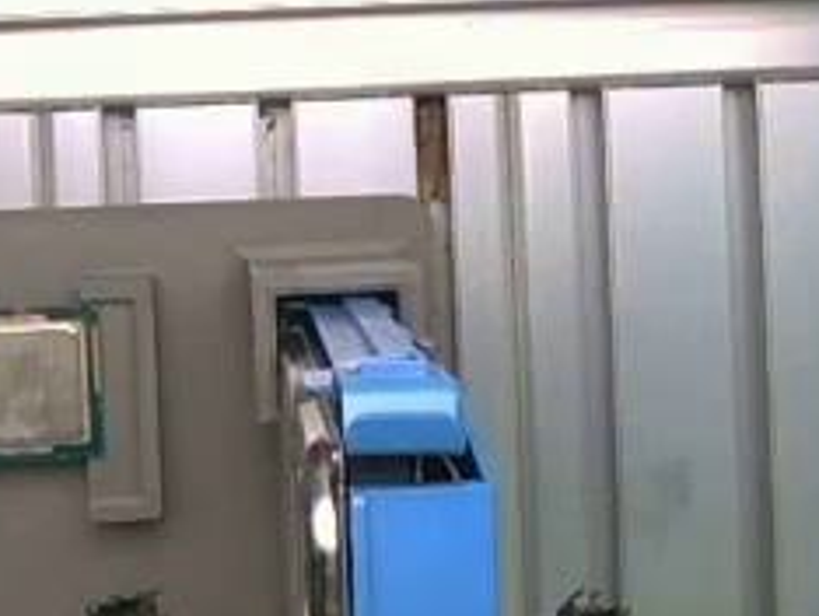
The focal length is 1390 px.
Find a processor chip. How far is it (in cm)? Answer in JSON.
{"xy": [26, 404], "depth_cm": 33.4}
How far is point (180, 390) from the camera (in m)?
0.345
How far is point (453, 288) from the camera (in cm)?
35.7
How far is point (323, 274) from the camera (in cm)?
31.4
